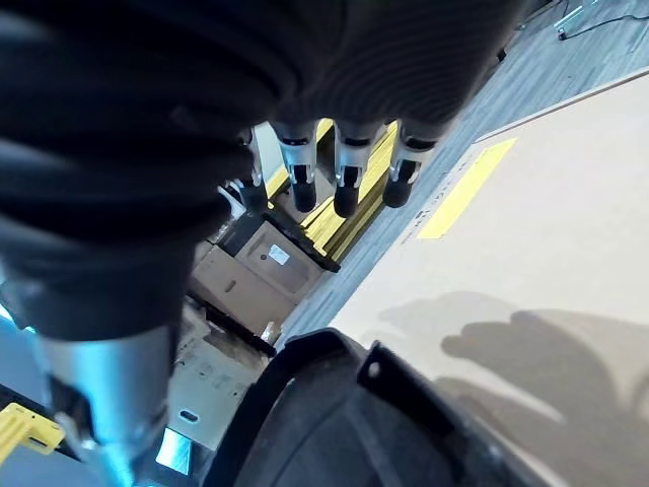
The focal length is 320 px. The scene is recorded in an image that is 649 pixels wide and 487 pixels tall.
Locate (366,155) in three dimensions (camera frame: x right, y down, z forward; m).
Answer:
(0.024, -0.044, 0.134)

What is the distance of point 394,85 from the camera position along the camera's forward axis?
0.259 ft

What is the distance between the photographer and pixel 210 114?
0.199ft

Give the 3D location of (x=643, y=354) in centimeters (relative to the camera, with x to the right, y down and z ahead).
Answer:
(10.9, 3.1, 10.2)

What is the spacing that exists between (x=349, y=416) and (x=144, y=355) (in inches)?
3.17

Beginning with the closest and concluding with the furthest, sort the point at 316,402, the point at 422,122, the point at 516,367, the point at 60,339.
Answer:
1. the point at 60,339
2. the point at 422,122
3. the point at 516,367
4. the point at 316,402

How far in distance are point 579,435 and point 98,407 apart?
0.475 feet

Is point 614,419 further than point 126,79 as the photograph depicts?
Yes

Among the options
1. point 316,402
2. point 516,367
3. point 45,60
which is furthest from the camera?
point 316,402

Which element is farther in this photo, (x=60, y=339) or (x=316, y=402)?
(x=316, y=402)

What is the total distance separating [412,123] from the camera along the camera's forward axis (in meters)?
0.09

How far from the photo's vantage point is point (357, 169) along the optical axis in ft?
0.54

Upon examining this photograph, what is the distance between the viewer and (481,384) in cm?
13.0

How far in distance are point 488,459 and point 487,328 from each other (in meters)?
0.08

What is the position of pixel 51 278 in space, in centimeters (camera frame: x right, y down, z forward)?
(-4.8, 0.3, 5.9)

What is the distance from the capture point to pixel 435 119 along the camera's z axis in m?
0.09

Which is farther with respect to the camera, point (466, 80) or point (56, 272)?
point (466, 80)

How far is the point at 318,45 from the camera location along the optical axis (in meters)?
0.06

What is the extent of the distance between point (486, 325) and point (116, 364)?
0.15 metres

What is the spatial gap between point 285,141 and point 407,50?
6.5cm

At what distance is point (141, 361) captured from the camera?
82 millimetres

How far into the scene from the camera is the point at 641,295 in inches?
4.42

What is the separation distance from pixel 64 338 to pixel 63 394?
22 mm
